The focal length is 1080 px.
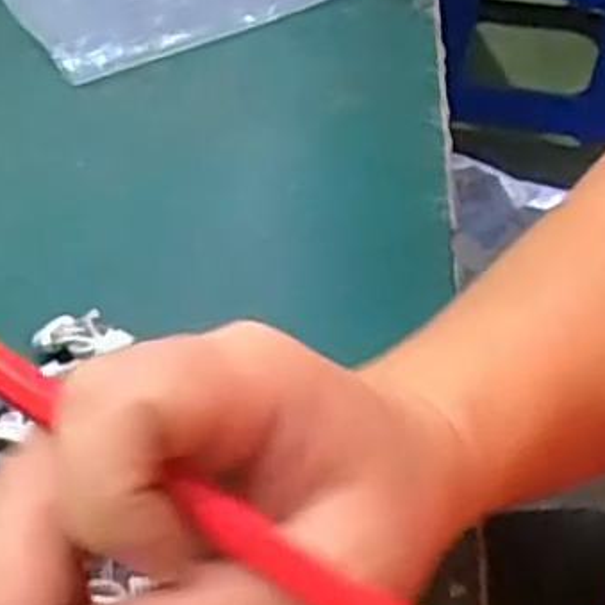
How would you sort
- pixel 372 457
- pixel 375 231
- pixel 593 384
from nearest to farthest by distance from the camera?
pixel 372 457
pixel 593 384
pixel 375 231

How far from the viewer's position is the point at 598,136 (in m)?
1.490

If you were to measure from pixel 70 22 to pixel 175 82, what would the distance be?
0.068 meters

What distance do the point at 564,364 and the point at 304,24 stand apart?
0.277m

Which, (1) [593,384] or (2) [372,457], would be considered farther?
(1) [593,384]

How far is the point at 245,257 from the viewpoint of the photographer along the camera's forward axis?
0.433 metres

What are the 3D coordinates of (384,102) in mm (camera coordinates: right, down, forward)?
(37, -91, 485)

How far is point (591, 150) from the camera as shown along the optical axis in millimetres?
1489

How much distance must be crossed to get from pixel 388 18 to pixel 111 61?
137 millimetres

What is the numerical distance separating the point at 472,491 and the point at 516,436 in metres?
0.023

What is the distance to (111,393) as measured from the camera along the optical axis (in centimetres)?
19.4

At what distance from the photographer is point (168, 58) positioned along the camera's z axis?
0.493m

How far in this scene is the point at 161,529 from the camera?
7.75 inches

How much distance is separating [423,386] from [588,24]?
148.6 cm

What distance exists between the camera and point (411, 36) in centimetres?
51.3

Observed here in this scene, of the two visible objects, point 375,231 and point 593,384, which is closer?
point 593,384

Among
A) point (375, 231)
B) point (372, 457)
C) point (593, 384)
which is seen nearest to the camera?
point (372, 457)

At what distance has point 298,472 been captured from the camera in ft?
0.719

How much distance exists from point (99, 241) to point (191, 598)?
0.790 feet

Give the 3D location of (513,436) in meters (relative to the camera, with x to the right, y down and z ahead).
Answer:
(0.053, 0.034, 0.281)

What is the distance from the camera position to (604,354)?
0.992 feet

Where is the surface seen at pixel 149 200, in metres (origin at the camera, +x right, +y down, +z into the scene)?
(-0.063, -0.042, 0.437)
